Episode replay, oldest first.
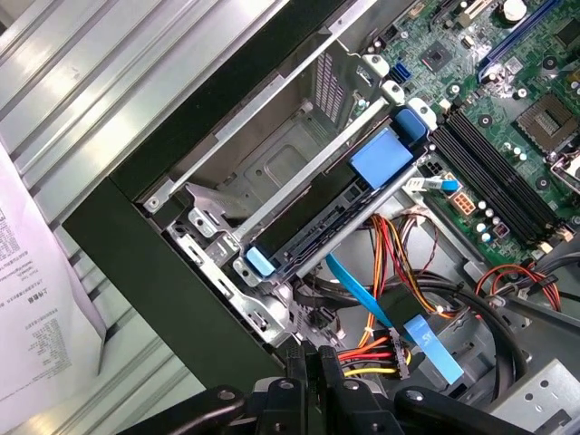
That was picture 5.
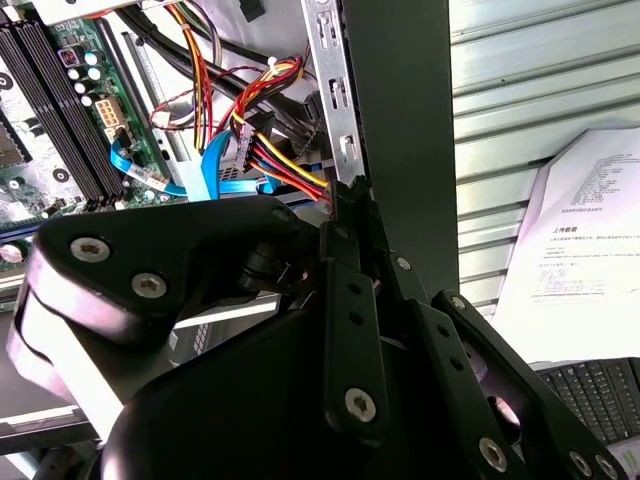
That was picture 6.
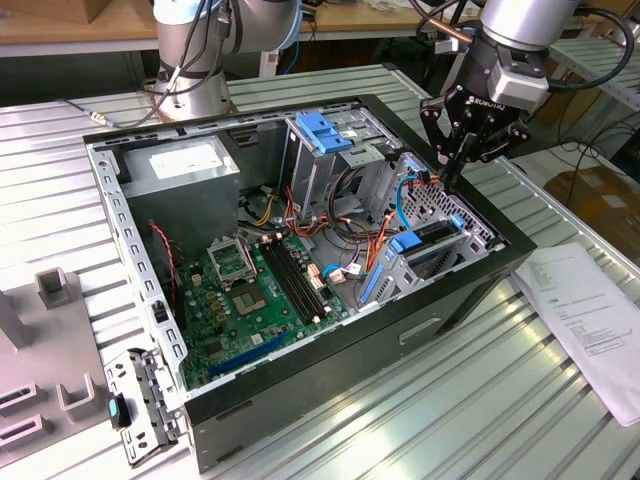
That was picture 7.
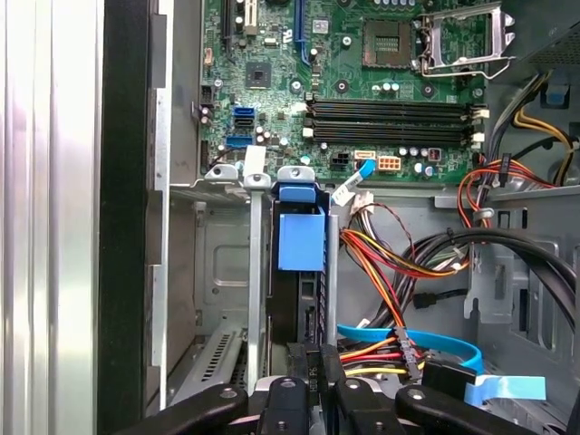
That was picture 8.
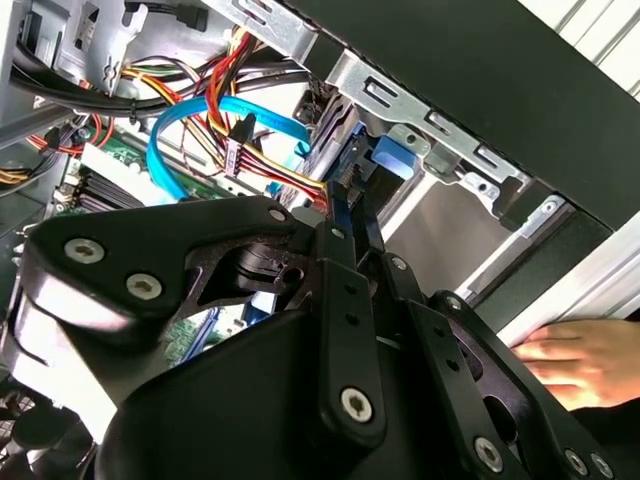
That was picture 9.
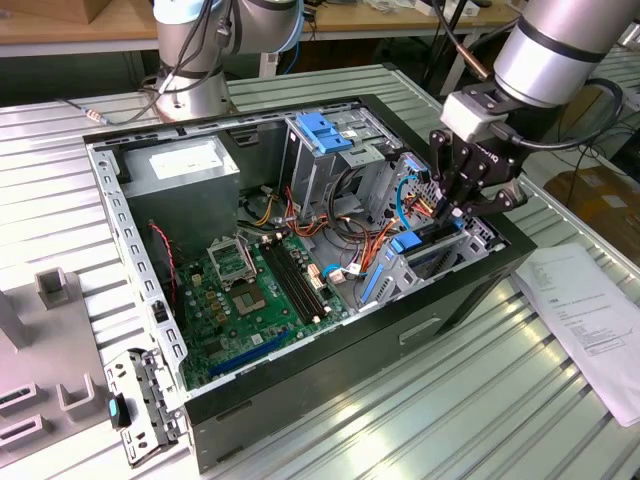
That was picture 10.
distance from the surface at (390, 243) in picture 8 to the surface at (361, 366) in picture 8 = 0.171 m.
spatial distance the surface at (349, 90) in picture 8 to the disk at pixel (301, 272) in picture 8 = 0.198 m.
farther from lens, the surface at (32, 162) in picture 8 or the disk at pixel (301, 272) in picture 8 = The surface at (32, 162) in picture 8.
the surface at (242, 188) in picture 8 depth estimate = 0.176 m.
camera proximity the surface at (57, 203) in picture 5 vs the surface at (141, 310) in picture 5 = The surface at (141, 310) in picture 5.
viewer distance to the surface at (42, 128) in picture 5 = 0.361 m.
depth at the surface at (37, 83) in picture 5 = 0.359 m.
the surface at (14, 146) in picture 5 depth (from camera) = 0.363 m.
